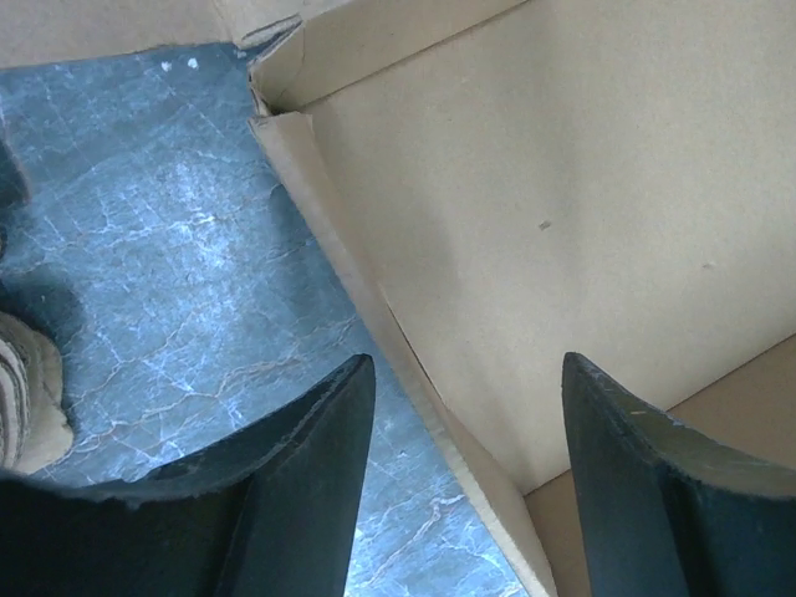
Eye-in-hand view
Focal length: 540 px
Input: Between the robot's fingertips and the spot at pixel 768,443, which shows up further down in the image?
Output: The spot at pixel 768,443 is further down in the image.
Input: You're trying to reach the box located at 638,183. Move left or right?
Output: Easy: right.
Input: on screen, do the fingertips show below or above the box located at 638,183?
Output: The fingertips appear below the box located at 638,183 in the image.
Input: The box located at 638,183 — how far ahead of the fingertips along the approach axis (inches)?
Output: Around 3.4 in forward.
